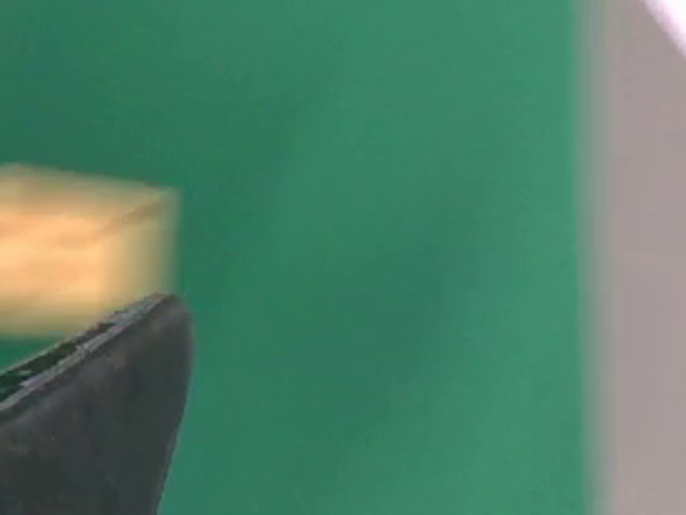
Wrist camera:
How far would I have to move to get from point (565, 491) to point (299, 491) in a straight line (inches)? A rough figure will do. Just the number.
3
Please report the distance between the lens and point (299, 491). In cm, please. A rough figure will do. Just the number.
22
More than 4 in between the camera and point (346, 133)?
yes
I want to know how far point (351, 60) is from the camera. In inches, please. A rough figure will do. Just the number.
9
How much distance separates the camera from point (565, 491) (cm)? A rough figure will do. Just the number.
27
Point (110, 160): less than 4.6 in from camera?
no
